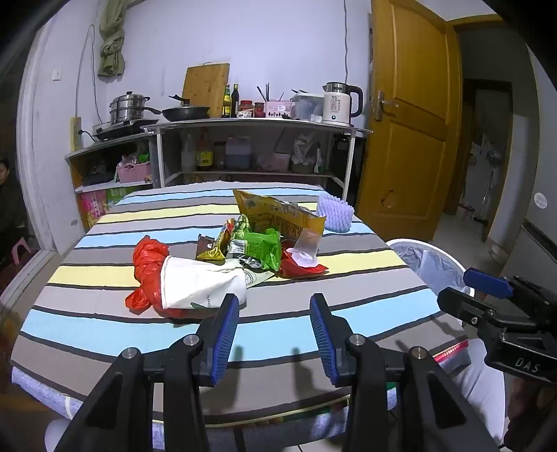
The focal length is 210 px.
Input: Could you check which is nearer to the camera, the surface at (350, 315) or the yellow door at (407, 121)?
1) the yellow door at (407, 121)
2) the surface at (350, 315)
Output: 2
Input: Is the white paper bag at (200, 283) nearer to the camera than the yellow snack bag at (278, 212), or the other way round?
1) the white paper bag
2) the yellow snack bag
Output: 1
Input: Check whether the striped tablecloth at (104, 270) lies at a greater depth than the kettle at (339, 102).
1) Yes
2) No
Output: 2
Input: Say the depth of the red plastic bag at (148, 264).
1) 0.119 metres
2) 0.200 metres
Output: 2
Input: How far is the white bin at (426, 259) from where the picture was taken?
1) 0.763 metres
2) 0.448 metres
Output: 2
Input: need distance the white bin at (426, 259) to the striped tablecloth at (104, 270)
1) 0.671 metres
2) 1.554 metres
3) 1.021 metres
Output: 1
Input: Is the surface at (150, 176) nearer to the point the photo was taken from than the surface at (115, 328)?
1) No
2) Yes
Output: 1
